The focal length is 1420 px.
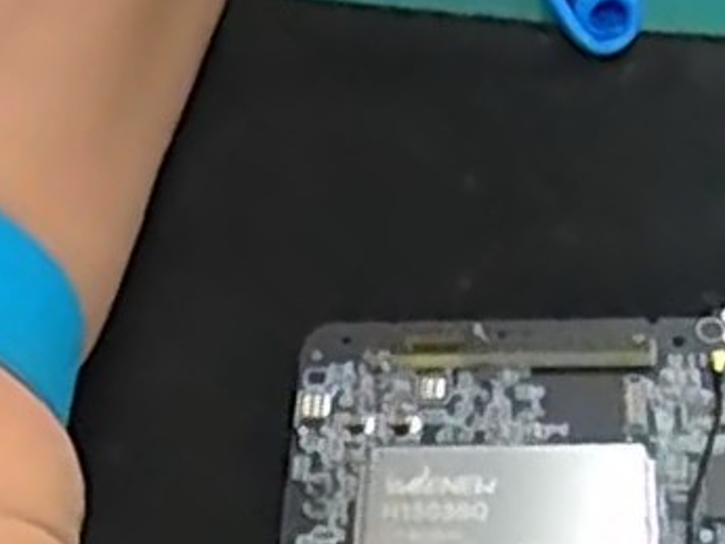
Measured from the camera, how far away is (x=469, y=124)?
248 millimetres

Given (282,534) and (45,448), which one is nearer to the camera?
(45,448)

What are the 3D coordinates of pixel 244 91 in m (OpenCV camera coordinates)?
(-0.020, -0.031, 0.253)

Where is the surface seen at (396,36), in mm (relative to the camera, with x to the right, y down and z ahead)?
(7, -43, 263)

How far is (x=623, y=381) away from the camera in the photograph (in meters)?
0.209

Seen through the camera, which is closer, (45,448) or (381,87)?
(45,448)

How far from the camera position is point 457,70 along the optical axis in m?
0.256

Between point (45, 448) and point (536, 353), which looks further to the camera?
point (536, 353)

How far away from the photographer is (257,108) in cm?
25.0

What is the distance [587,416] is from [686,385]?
0.62 inches

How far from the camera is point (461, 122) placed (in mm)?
249

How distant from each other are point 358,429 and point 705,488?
2.04 inches

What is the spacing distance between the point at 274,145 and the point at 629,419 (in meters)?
0.080

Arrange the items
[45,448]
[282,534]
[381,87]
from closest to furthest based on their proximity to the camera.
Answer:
[45,448]
[282,534]
[381,87]

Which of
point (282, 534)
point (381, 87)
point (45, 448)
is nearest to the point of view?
point (45, 448)

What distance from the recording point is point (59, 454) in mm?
175

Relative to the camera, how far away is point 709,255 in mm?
230

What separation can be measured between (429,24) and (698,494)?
0.110 m

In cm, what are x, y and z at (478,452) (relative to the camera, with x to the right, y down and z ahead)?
(1.7, 2.6, 20.4)

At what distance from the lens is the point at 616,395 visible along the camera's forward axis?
20.8 centimetres

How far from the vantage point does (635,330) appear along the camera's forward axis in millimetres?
213

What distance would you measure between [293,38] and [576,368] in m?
0.089
